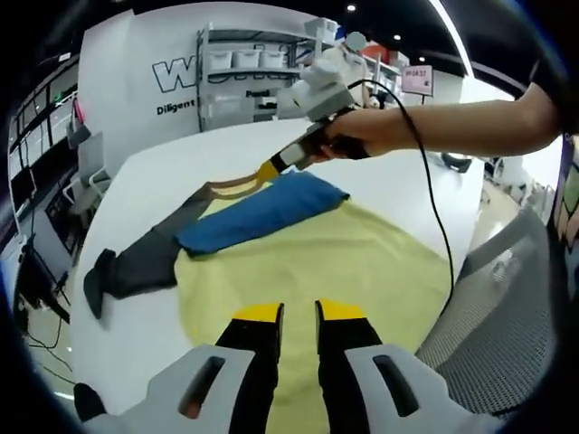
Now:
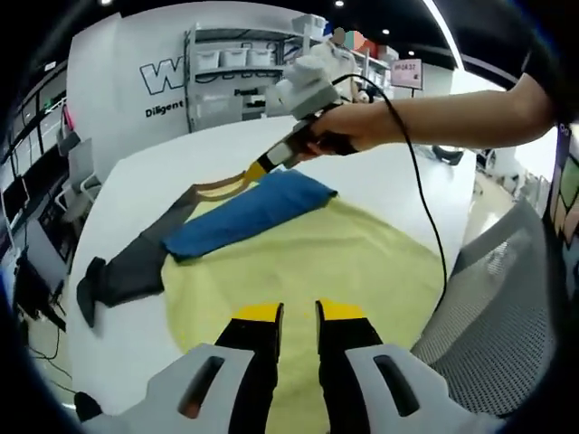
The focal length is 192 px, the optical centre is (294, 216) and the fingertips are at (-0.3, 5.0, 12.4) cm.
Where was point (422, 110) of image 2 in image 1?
[435, 118]
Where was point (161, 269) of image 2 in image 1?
[174, 264]
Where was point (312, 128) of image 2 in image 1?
[326, 131]
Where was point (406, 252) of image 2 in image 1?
[417, 256]
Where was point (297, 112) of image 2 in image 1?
[312, 114]
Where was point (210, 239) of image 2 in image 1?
[224, 236]
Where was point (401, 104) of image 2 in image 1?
[414, 111]
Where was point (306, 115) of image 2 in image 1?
[320, 118]
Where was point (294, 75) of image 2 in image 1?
[312, 77]
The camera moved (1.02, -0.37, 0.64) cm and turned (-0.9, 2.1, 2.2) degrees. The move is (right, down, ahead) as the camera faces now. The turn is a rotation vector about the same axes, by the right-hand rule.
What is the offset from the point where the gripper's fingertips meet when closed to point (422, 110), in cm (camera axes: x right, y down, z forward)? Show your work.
In image 1: (435, 118)
Lens distortion: too large to triangulate
Estimated depth ≈ 14.8 cm
Right of the camera ≈ 13.8 cm
Down from the camera ≈ -11.3 cm
From the fingertips = (right, down, depth) - fingertips = (13.8, -11.3, 14.8) - (-0.3, 5.0, 12.4) = (14.1, -16.3, 2.4) cm
Between the fingers? no
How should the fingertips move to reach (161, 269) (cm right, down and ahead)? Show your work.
In image 1: (174, 264)
Lens distortion: too large to triangulate
Estimated depth ≈ 21.1 cm
Right of the camera ≈ -18.2 cm
Down from the camera ≈ 7.3 cm
From the fingertips = (right, down, depth) - fingertips = (-18.2, 7.3, 21.1) - (-0.3, 5.0, 12.4) = (-17.9, 2.3, 8.7) cm
Between the fingers? no
